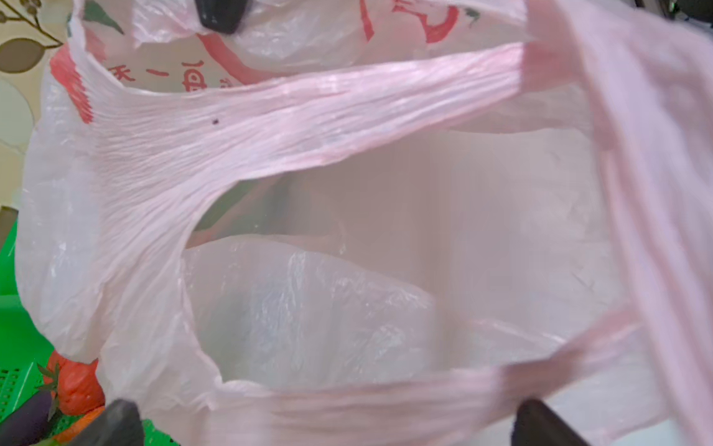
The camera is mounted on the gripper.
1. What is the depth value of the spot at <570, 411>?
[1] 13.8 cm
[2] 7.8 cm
1
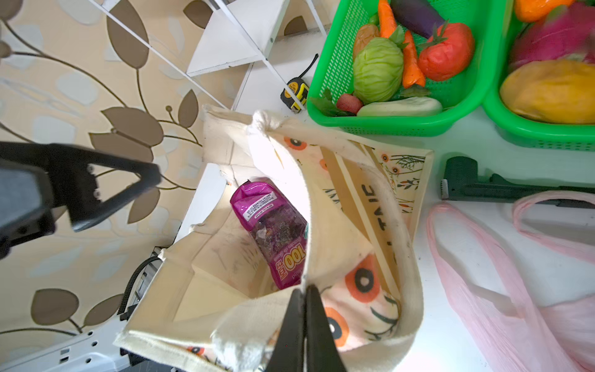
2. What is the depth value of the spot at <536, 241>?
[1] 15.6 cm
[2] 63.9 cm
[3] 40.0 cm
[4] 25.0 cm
4
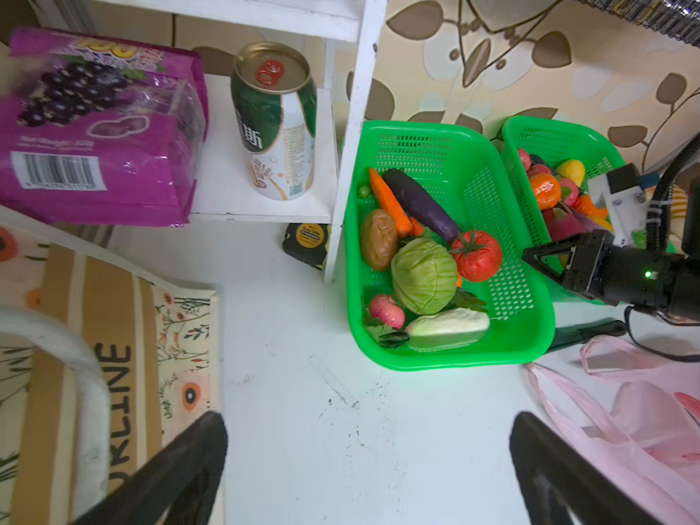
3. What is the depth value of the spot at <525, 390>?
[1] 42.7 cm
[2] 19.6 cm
1
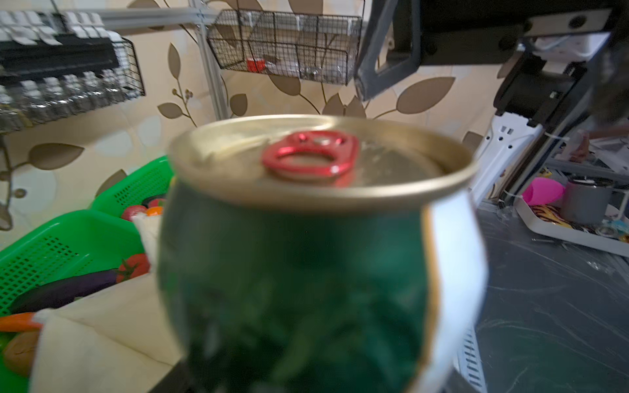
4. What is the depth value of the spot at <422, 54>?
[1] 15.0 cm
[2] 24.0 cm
1
